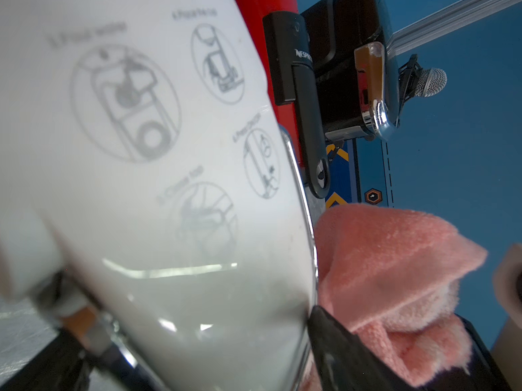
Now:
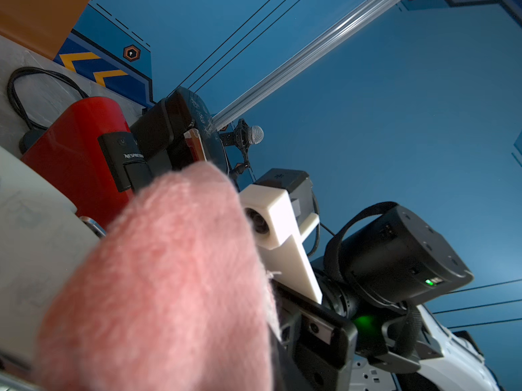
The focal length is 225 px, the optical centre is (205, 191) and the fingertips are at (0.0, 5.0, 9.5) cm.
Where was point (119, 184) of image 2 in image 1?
[278, 91]
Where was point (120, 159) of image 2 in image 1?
[289, 56]
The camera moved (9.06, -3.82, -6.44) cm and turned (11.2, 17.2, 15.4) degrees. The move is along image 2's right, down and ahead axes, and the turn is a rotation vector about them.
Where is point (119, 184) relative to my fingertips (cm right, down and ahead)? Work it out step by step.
Same point in image 1: (278, 91)
Lens distortion: small
Corrected for the turn = (278, 91) rotated by (-11.2, -17.2, -15.4) degrees = (186, 137)
Parallax in x = 186 − 119 = 67 px
Pixels from centre = 186 − 205 = -19 px
Depth = (focal length × move right − pixels from centre × move ahead) / parallax = (225 × 9.06 − (-19) × (-6.44)) / 67 = (2038.5 − 122.36) / 67 = 1916.14 / 67 = 28.6 cm
Right of the camera = (x − centre x) × depth / focal length = (119 − 205) × 28.6 / 225 = -10.9 cm
Down from the camera = (y − centre y) × depth / focal length = (184 − 191) × 28.6 / 225 = -0.9 cm
Offset = (right, down, depth) − fingertips = (-10.9, -0.9, 28.6) − (0.0, 5.0, 9.5) = (-10.9, -5.9, 19.1) cm
Between the fingers? no
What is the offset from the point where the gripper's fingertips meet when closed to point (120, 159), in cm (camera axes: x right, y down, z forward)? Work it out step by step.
Same point in image 1: (289, 56)
Lens distortion: small
Corrected for the turn = (289, 56) rotated by (-11.2, -17.2, -15.4) degrees = (186, 107)
Parallax in x = 186 − 120 = 66 px
Pixels from centre = 186 − 205 = -19 px
Depth = (focal length × move right − pixels from centre × move ahead) / parallax = (225 × 9.06 − (-19) × (-6.44)) / 66 = (2038.5 − 122.36) / 66 = 1916.14 / 66 = 29.0 cm
Right of the camera ≈ -11.0 cm
Down from the camera ≈ -3.8 cm
Offset = (right, down, depth) − fingertips = (-11.0, -3.8, 29.0) − (0.0, 5.0, 9.5) = (-11.0, -8.8, 19.5) cm
Between the fingers? no
